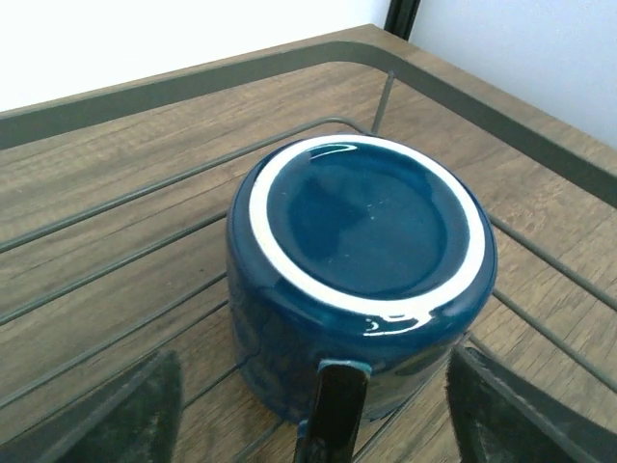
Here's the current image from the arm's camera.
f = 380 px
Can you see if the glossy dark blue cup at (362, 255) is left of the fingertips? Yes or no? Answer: No
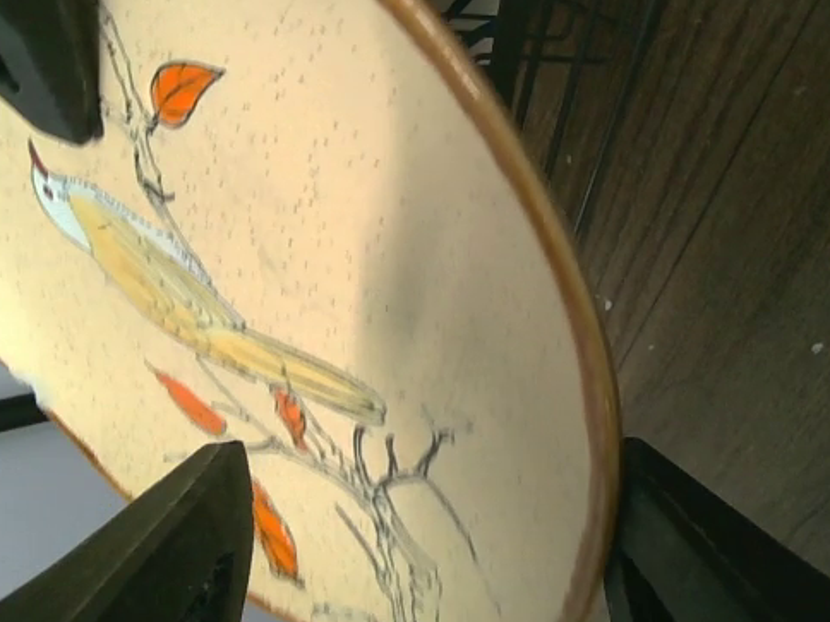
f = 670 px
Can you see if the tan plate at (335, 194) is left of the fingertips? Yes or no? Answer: Yes
